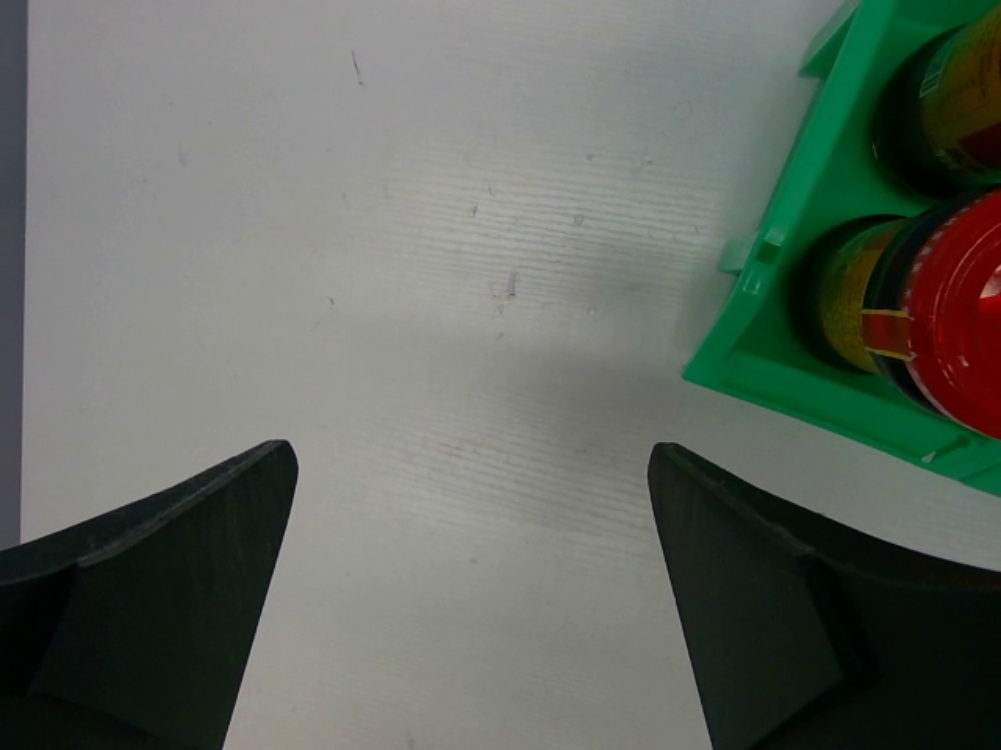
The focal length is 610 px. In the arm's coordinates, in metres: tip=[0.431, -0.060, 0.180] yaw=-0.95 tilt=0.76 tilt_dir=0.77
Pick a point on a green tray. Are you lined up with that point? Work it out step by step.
Green tray: pixel (846, 407)
Going straight down, the gripper lands at: (531, 376)
Offset right in the picture ≈ 0.131 m
Offset up in the picture ≈ -0.004 m
Picture right, in the arm's axes = (cos(yaw), sin(yaw)) = (cos(-0.95), sin(-0.95)) = (0.582, -0.813)
Picture up, in the arm's axes = (-sin(yaw), cos(yaw)) = (0.813, 0.582)
Move = offset right × picture right + offset up × picture up = 0.131 × (0.582, -0.813) + (-0.004) × (0.813, 0.582) = (0.073, -0.109) m
Goal = tip + move = (0.431, -0.060) + (0.073, -0.109) = (0.504, -0.169) m
Length of the move = √(0.073² + (-0.109)²) = 0.131 m
Lined up (within 0.02 m)? 0.131 ≥ 0.02, so no
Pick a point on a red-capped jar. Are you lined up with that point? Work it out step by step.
Red-capped jar: pixel (901, 292)
Going straight down, the gripper lands at: (531, 376)
Offset right in the picture ≈ 0.107 m
Offset up in the picture ≈ 0.039 m
Picture right, in the arm's axes = (cos(yaw), sin(yaw)) = (cos(-0.95), sin(-0.95)) = (0.582, -0.813)
Picture up, in the arm's axes = (-sin(yaw), cos(yaw)) = (0.813, 0.582)
Move = offset right × picture right + offset up × picture up = 0.107 × (0.582, -0.813) + 0.039 × (0.813, 0.582) = (0.094, -0.064) m
Goal = tip + move = (0.431, -0.060) + (0.094, -0.064) = (0.525, -0.124) m
Length of the move = √(0.094² + (-0.064)²) = 0.114 m
Lined up (within 0.02 m)? 0.114 ≥ 0.02, so no
